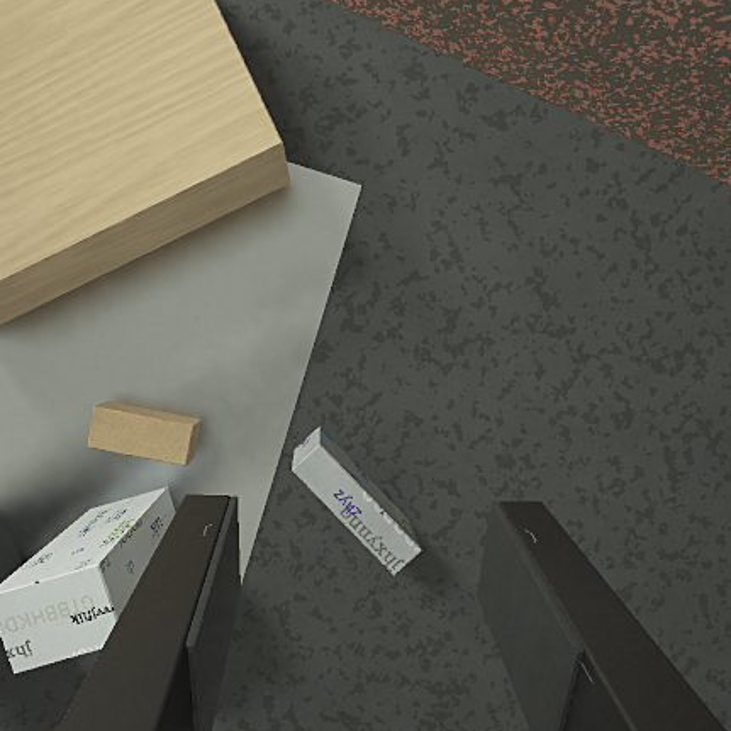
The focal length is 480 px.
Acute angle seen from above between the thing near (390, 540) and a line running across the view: 47°
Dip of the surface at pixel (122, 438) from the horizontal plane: 0°
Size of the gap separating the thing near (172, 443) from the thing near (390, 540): 2.6 in
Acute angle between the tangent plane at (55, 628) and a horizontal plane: 0°
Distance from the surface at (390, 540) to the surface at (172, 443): 5.8 in
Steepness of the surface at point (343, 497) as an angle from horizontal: 0°
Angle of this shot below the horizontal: 82°
